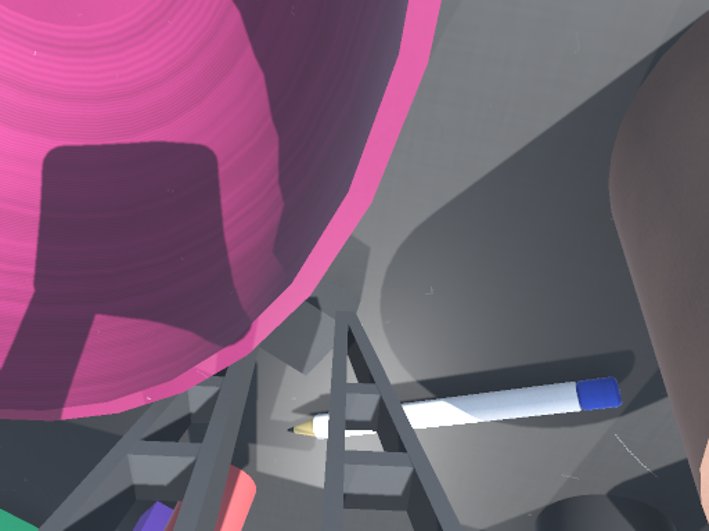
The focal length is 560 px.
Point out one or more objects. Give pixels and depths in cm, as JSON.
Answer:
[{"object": "block", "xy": [310, 327], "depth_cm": 16.9}, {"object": "pen", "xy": [493, 405], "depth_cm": 18.3}]

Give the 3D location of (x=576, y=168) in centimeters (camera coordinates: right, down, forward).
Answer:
(5.5, -2.4, 13.9)

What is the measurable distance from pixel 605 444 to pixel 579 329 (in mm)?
53

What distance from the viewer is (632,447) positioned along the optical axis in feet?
0.627

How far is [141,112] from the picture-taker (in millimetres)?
140

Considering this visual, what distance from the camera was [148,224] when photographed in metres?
0.131

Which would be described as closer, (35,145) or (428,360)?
(35,145)

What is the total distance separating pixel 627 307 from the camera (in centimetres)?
15.9

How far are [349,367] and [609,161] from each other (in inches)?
4.24

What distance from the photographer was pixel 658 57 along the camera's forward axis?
0.121 metres

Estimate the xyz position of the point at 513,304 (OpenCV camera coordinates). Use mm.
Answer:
(47, 12, 167)

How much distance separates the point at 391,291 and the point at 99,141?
0.301 feet

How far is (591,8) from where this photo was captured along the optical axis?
118mm

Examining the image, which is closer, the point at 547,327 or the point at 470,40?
the point at 470,40

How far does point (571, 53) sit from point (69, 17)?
0.121 meters

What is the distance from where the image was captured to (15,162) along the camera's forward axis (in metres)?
0.146

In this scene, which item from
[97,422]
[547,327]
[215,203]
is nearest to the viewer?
[215,203]

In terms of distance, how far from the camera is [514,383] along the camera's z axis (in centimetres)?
18.5
